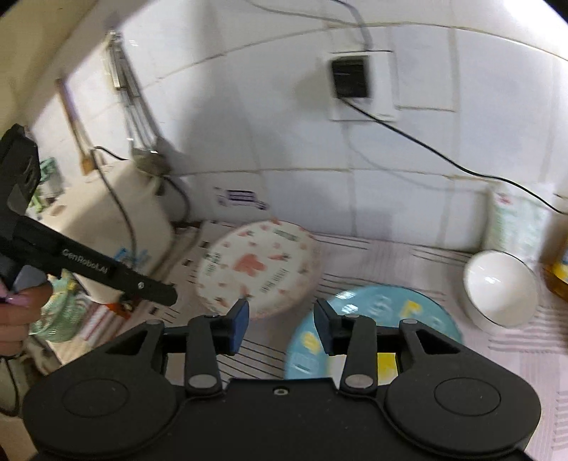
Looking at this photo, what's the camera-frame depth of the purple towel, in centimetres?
There isn't a purple towel in this view.

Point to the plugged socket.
(350,76)

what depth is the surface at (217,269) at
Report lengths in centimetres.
Looks like 44.0 centimetres.

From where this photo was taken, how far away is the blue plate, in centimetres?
Maybe 30.7 centimetres.

